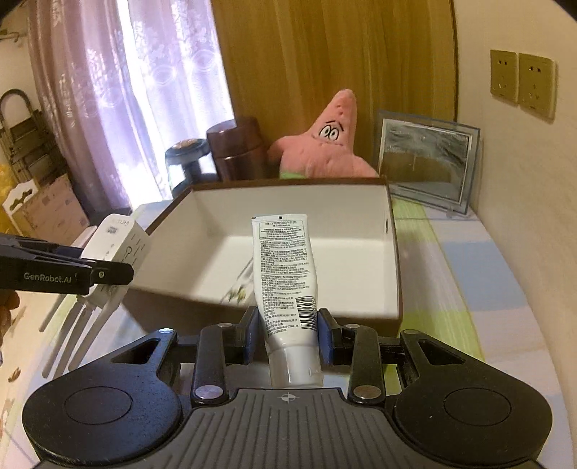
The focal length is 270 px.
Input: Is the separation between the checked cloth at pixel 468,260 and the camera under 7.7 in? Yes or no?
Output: No
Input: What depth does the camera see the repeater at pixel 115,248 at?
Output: 7.8 in
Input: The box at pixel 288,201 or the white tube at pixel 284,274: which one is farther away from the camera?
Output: The box
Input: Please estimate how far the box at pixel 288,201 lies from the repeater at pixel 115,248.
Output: 11.4 in
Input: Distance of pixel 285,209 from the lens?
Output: 17.6 in
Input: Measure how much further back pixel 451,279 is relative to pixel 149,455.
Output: 12.5 in
